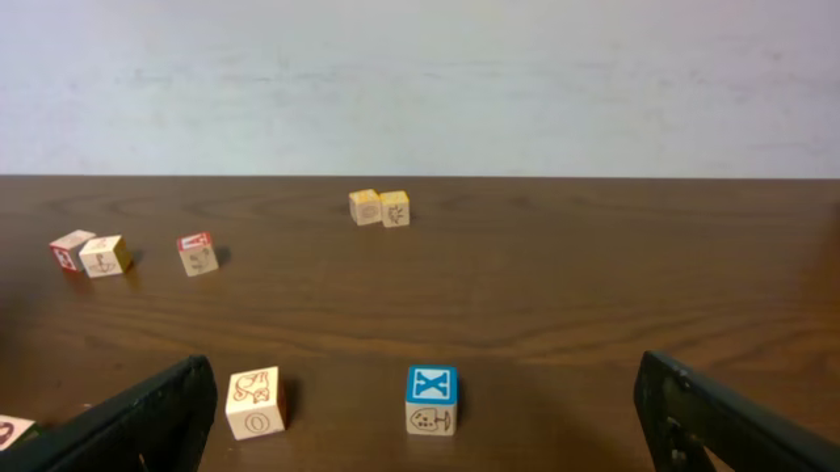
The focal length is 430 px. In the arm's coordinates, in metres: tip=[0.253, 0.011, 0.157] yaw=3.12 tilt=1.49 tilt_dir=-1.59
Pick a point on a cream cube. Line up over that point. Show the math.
Cream cube: at (106, 256)
Where the gripper would land: below the picture
Offset right in the picture ~ -0.306 m
Offset up in the picture ~ 0.276 m
Picture right, in the arm's axes = (cos(yaw), sin(yaw)) = (cos(3.12), sin(3.12)) = (-1.000, 0.022)
Picture up, in the arm's axes = (-sin(yaw), cos(yaw)) = (-0.022, -1.000)
Move = offset right * picture right + offset up * picture up = -0.306 * (-1.000, 0.022) + 0.276 * (-0.022, -1.000) = (0.300, -0.283) m
Target = tip + move = (0.253, 0.011) + (0.300, -0.283) = (0.553, -0.272) m
Distance to move = sqrt(0.300**2 + (-0.283)**2) = 0.412 m
Lined up to begin with (within 0.02 m)? 0.412 >= 0.02, so no
